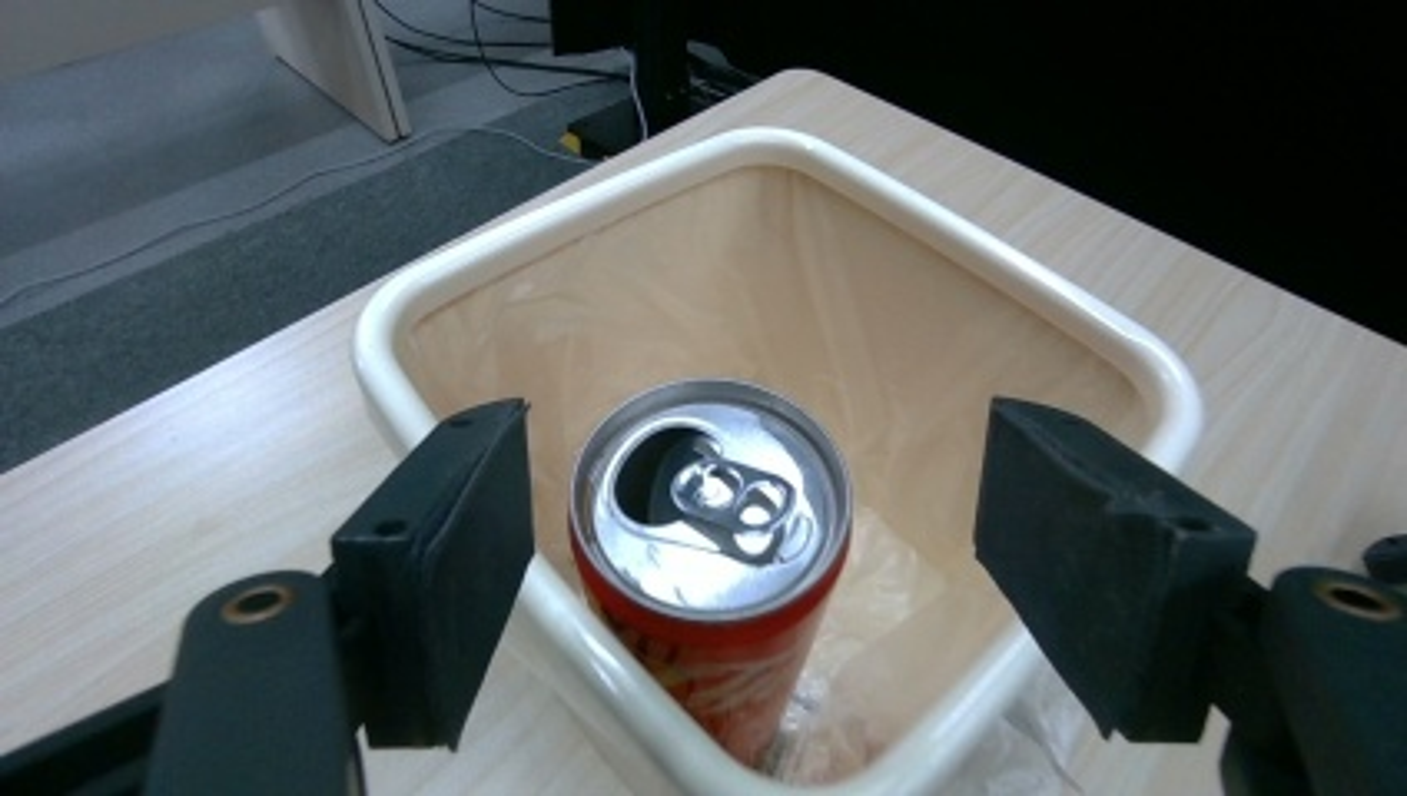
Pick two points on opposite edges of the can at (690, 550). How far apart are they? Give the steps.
Actual size ≈ 5.1 cm
Opposite edges: (571, 503), (824, 604)
Size in the image = √((824 − 571)² + (604 − 503)²) = 272 px
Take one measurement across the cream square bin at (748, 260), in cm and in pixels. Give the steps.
Actual size ≈ 15.9 cm
Opposite edges: (442, 249), (1036, 661)
Size in the image = √((1036 − 442)² + (661 − 249)²) = 723 px
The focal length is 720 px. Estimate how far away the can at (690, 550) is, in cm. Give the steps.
Depth = focal length × actual size / size in the image = 720 × 5.1 / 272 = 13.5 cm
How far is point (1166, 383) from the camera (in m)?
0.17
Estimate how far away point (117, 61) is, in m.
1.76
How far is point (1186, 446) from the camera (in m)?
0.16
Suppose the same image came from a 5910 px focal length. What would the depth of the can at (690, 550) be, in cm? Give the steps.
Depth = focal length × actual size / size in the image = 5910 × 5.1 / 272 = 110.8 cm
